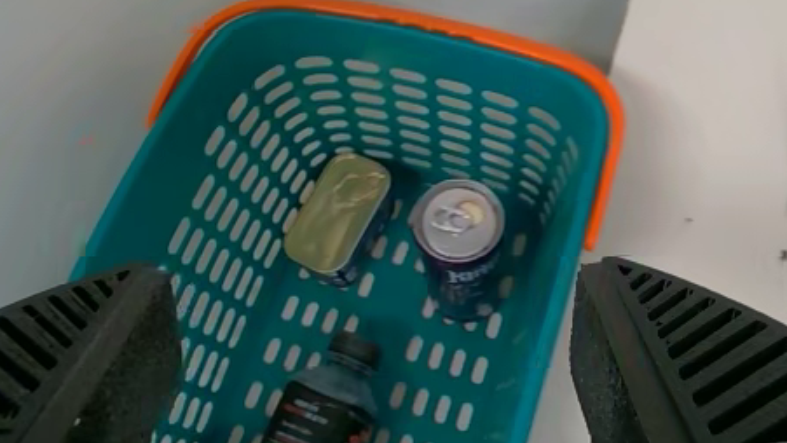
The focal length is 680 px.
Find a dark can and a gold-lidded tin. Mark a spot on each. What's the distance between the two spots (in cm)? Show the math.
Dark can: pixel (458, 220), depth ~ 41.4 cm
Gold-lidded tin: pixel (341, 220), depth ~ 53.7 cm
Offset across the image ~ 8.5 cm
Depth offset = 53.7 - 41.4 = 12.3 cm
Distance = sqrt(offset across the image**2 + depth offset**2) = sqrt(8.5**2 + 12.3**2) = 15.0 cm
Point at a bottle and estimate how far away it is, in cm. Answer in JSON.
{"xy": [318, 433], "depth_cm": 45.6}
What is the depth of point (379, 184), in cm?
54.6
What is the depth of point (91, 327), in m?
0.098
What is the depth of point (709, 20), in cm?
46.8
